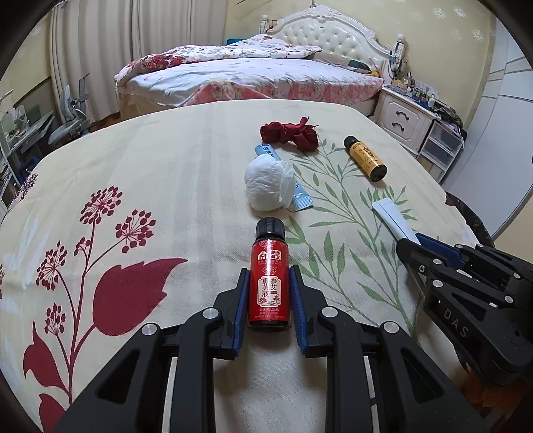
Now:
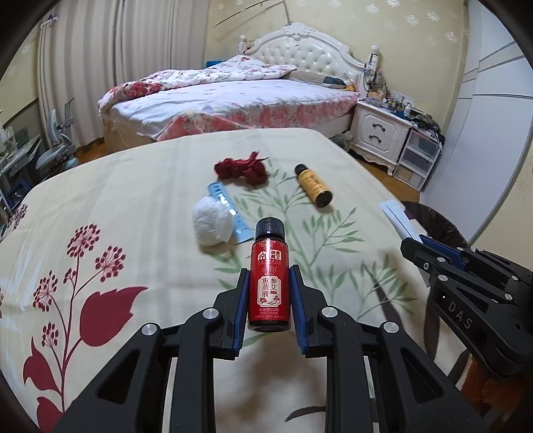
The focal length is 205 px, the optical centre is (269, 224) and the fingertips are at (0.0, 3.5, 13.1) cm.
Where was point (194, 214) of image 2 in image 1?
[249, 172]
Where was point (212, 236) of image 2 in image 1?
[272, 199]
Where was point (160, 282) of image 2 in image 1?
[203, 253]
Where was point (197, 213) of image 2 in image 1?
[254, 171]
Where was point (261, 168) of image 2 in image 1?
[313, 134]
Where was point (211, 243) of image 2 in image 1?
[269, 207]
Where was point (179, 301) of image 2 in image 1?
[229, 276]
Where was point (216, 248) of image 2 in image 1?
[272, 214]
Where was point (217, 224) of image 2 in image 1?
[281, 185]
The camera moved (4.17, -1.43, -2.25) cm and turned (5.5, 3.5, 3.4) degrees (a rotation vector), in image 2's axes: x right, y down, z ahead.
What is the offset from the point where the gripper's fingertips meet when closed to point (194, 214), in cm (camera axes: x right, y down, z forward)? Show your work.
Same point in image 1: (249, 172)
Lens distortion: too large to triangulate
Depth ≈ 17.5 cm
Right of the camera ≈ -6.8 cm
Down from the camera ≈ -0.9 cm
From the fingertips = (right, down, depth) - fingertips = (-6.8, -0.9, 17.5) - (0.0, 3.5, 13.1) = (-6.8, -4.4, 4.4) cm
Between the fingers? no
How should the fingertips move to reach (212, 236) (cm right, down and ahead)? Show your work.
Same point in image 1: (272, 199)
Lens distortion: small
With the camera's turn undone = (272, 199) rotated by (-5.5, -3.5, -3.4) degrees = (259, 219)
Shift in x = 259 - 212 = 47 px
Pixels from centre = 259 - 269 = -10 px
Depth = (focal length × move right - pixels from centre × move ahead) / shift = (205 × 4.17 - (-10) × (-2.25)) / 47 = (854.85 - 22.5) / 47 = 832.35 / 47 = 17.7 cm
Right of the camera ≈ -5.1 cm
Down from the camera ≈ 1.1 cm
From the fingertips = (right, down, depth) - fingertips = (-5.1, 1.1, 17.7) - (0.0, 3.5, 13.1) = (-5.1, -2.4, 4.6) cm
Between the fingers? no
